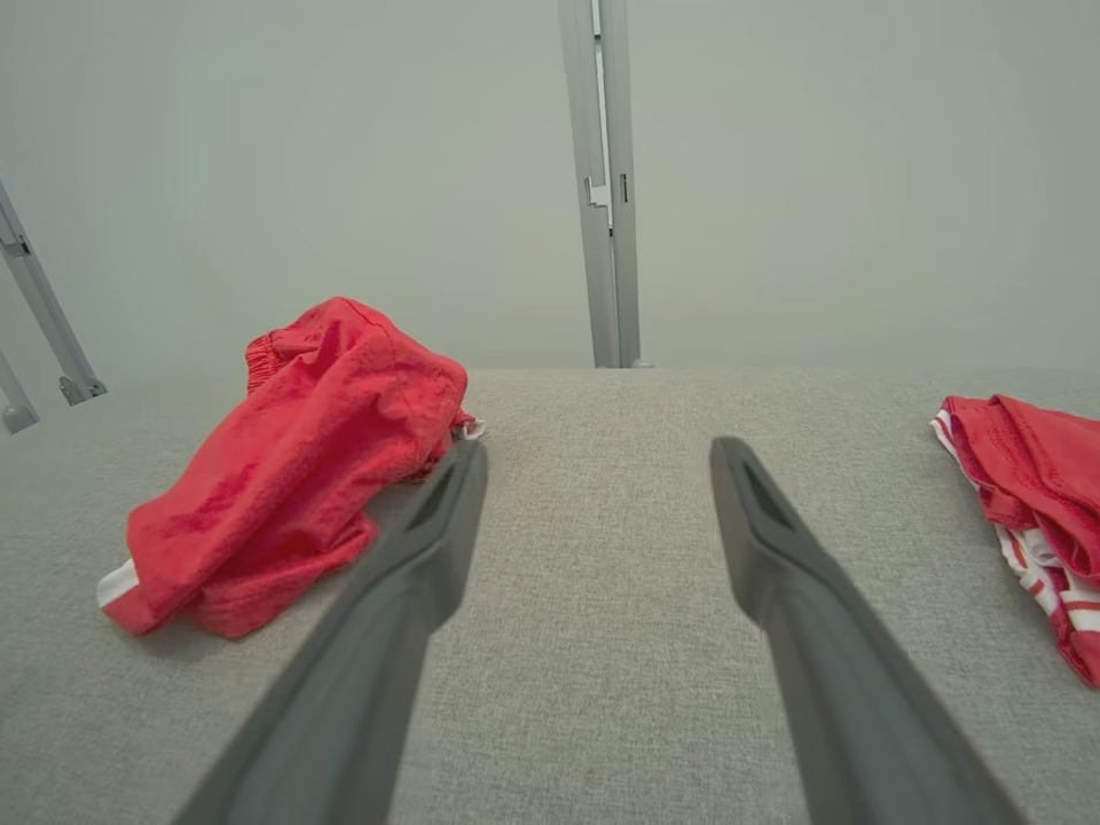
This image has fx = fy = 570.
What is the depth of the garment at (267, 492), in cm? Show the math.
True size ≈ 18.6 cm
Endpoints: (148, 632), (404, 334)
Size in pixels = √((404 − 148)² + (632 − 334)²) = 393 px
Depth = focal length × true size ÷ size in pixels = 570 × 18.6 ÷ 393 = 27.0 cm
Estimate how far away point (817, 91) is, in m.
0.650
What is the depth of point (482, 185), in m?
0.767
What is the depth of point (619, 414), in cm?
42.6
